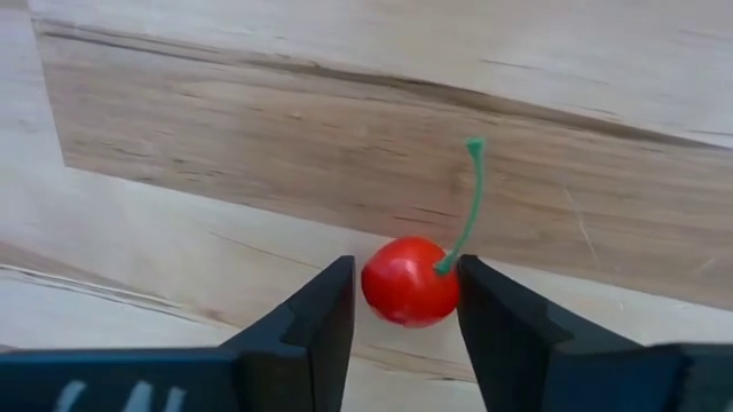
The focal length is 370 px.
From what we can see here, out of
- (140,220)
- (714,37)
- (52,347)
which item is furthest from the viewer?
(52,347)

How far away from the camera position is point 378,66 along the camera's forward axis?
0.279ft

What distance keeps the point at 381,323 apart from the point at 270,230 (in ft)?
0.149

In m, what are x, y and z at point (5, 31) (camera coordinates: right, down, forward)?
(-0.096, -0.046, 0.096)

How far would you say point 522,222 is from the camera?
9.6cm

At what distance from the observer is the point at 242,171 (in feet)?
0.339

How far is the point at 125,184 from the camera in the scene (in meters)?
0.112

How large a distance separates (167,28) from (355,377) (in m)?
0.121

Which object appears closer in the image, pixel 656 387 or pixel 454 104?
pixel 656 387

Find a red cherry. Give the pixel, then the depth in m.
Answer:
[403, 280], 0.093 m

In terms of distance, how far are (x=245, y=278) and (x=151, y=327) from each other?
5.2 cm

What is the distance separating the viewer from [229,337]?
134mm

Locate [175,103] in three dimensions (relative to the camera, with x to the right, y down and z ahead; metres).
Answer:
(-0.052, -0.028, 0.098)

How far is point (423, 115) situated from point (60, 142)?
10.7cm

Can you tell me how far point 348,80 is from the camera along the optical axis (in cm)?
8.8

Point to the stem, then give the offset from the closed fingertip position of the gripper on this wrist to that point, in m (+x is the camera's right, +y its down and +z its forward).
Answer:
(475,192), offset (0.015, -0.022, -0.015)

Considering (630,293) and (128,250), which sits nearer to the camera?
(630,293)

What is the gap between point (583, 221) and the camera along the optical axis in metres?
0.093

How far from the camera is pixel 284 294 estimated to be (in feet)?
0.399
